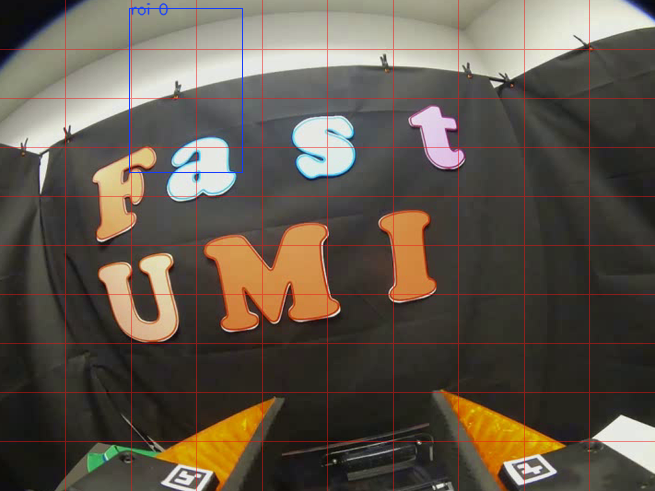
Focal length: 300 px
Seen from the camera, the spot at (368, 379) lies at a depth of 36.0 inches.
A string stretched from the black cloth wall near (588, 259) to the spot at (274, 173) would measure 46.1 inches.
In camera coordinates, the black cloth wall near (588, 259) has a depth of 31.3 inches.
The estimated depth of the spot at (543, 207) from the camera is 37.9 inches.
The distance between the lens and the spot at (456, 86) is 42.6 inches.
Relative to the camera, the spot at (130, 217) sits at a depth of 36.5 inches.
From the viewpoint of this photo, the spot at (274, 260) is 36.7 inches away.
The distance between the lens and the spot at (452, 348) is 36.7 inches.
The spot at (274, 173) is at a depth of 38.3 inches.
